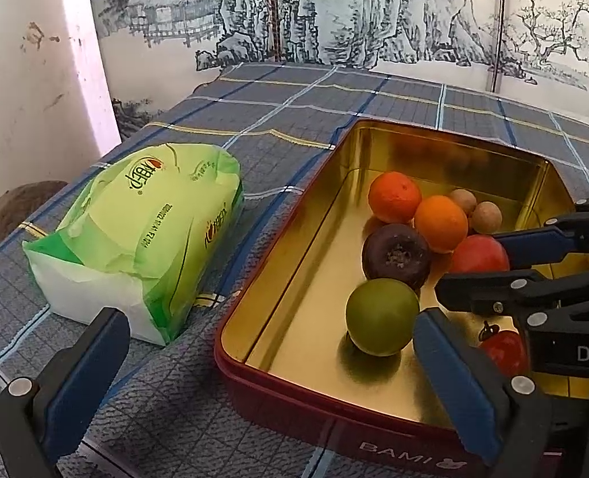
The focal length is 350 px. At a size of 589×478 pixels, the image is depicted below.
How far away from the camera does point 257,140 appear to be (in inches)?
14.17

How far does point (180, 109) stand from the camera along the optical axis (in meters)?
0.451

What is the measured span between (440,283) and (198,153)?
17.3 centimetres

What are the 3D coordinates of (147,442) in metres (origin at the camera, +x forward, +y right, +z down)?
(0.119, -0.058, 0.085)

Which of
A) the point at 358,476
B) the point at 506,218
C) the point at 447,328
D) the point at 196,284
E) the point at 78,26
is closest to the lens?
the point at 447,328

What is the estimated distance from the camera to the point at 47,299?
0.577 ft

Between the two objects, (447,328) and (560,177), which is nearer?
(447,328)

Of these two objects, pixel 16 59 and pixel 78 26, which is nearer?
pixel 16 59

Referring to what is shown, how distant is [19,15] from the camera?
0.525 m

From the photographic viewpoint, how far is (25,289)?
0.198m

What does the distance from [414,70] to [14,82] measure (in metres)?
0.943

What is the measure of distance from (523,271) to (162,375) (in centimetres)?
15.6

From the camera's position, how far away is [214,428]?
0.141 meters

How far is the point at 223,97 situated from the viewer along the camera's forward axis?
496 mm

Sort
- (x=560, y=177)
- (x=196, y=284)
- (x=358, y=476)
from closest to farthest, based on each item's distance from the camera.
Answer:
(x=358, y=476), (x=196, y=284), (x=560, y=177)

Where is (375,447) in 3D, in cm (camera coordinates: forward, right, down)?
(11.4, 3.1, 7.9)

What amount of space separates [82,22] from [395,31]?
0.799 meters

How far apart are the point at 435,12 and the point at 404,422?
757mm

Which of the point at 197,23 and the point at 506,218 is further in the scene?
the point at 197,23

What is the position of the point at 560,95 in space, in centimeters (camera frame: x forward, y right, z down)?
(59.2, 62.0, -31.0)

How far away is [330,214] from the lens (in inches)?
10.25

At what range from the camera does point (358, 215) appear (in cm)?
26.3

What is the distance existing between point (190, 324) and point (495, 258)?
0.531 ft
